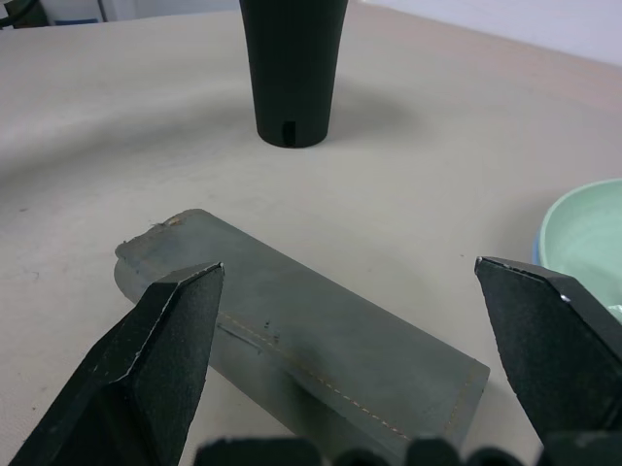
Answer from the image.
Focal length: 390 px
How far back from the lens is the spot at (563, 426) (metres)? 0.070
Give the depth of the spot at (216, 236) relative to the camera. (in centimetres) 18.6
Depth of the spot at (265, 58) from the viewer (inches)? 10.3
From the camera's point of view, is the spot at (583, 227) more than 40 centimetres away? no
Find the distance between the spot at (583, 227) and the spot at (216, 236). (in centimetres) 18.4
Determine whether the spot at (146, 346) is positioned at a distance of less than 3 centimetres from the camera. no
